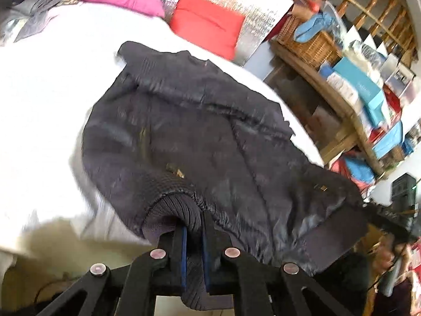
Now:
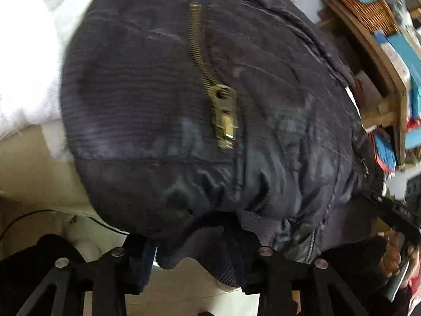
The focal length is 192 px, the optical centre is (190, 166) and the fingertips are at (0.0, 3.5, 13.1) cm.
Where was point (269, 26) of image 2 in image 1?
[200, 124]
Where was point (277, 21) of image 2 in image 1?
[209, 113]
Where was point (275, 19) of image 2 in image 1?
[207, 111]
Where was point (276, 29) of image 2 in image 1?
[205, 124]
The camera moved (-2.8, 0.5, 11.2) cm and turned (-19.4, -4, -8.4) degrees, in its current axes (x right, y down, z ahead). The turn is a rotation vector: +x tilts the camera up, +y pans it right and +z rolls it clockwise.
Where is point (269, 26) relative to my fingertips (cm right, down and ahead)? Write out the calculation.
Same point in image 1: (200, 124)
Lens distortion: too large to triangulate
Estimated depth ~ 15.4 cm
Right of the camera ~ 8.6 cm
Down from the camera ~ -15.3 cm
Offset = (right, down, depth) - fingertips = (8.6, -15.3, 15.4) - (0.0, 3.5, 13.1) = (8.6, -18.8, 2.3) cm
If I closed now, would that point be between the fingertips? no
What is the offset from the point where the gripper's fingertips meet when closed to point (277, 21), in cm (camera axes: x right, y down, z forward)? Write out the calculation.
Same point in image 1: (209, 113)
Lens distortion: too large to triangulate
Estimated depth ~ 18.3 cm
Right of the camera ~ 11.6 cm
Down from the camera ~ -19.7 cm
Offset = (right, down, depth) - fingertips = (11.6, -19.7, 18.3) - (0.0, 3.5, 13.1) = (11.6, -23.2, 5.2) cm
If I closed now, would that point be between the fingertips? no
